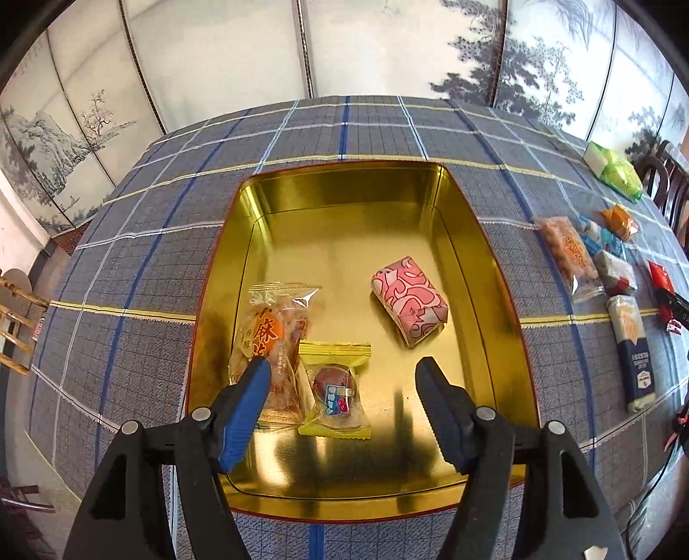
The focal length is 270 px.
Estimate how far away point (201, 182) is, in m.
0.297
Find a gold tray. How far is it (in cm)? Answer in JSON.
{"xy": [326, 226], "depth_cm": 22.9}
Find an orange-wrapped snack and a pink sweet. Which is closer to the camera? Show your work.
Orange-wrapped snack: at (568, 250), depth ≈ 18.4 cm
Pink sweet: at (403, 288), depth ≈ 16.3 cm
Compare the depths: 16.3 < 18.4
Closer to the camera: pink sweet
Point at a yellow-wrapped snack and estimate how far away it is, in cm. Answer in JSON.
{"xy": [336, 415], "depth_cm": 13.1}
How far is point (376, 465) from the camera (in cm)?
13.2
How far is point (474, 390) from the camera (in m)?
0.150
